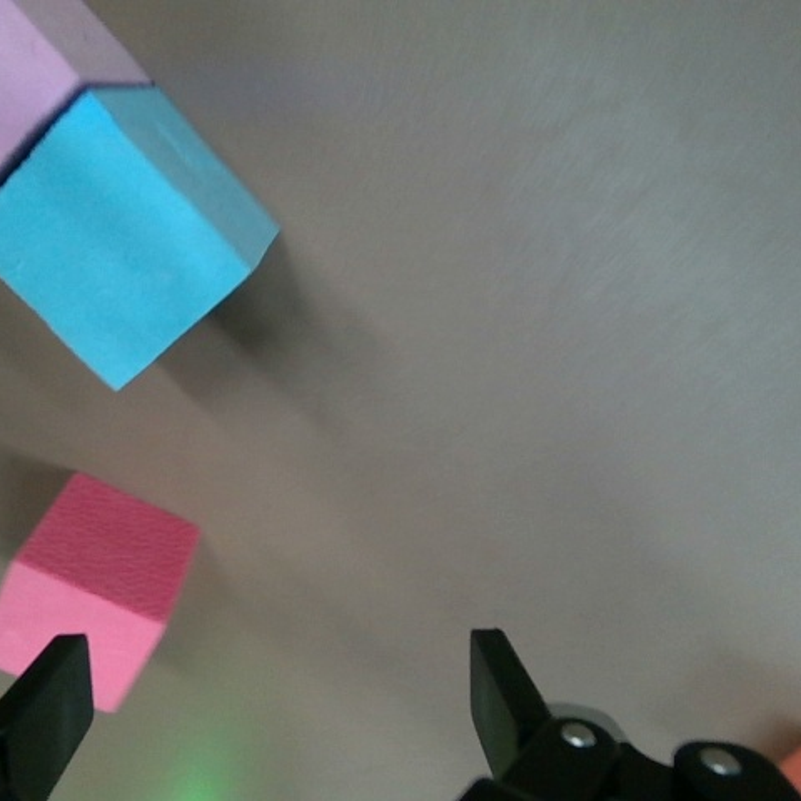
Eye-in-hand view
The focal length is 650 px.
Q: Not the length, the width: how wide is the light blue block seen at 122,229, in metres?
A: It's about 0.058 m across.
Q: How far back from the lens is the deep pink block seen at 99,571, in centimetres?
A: Roughly 24.0 cm.
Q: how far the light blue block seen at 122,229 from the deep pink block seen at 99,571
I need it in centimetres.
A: Estimated: 13.3 cm.
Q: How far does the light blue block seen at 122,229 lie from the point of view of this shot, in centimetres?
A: Somewhere near 17.0 cm.
